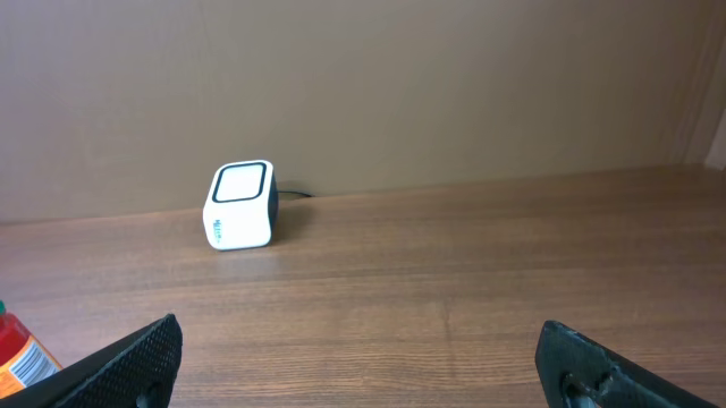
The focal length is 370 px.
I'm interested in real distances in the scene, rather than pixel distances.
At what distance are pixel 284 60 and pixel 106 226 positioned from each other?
419 millimetres

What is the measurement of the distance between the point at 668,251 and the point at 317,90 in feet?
1.628

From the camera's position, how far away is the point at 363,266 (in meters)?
0.443

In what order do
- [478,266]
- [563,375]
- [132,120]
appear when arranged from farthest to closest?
1. [132,120]
2. [478,266]
3. [563,375]

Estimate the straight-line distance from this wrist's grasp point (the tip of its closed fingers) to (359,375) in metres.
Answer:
0.237

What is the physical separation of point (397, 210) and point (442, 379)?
304mm

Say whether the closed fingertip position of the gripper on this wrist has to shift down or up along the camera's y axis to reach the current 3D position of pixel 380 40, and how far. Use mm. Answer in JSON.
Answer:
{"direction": "up", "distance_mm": 271}

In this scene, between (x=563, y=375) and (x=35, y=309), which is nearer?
(x=563, y=375)

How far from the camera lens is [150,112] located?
58.5cm

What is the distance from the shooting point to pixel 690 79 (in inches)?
21.63

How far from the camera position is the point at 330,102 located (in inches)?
22.56

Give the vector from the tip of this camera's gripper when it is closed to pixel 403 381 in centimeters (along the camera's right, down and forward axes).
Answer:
(3.5, 10.9, 20.0)

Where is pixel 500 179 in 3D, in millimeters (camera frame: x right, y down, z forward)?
(241, -39, 626)

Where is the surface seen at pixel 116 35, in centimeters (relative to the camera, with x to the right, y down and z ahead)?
(-35.7, -24.5, 53.4)

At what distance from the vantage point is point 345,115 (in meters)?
0.582

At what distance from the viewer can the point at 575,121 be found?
580 millimetres

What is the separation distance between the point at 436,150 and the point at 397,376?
393 millimetres

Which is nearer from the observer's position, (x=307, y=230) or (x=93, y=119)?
(x=307, y=230)

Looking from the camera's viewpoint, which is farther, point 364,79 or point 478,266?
point 364,79

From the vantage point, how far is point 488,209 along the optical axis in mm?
542

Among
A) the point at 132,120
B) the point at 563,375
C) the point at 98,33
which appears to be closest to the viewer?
the point at 563,375

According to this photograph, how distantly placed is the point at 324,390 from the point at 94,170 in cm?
58.4

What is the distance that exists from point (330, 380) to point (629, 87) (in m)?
0.597

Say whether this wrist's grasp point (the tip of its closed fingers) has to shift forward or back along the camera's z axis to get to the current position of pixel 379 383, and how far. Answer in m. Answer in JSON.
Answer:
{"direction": "forward", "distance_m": 0.200}

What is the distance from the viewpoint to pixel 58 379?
6.2 cm

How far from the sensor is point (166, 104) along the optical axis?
1.901ft

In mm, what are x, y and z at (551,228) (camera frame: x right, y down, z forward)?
(250, 33, 477)
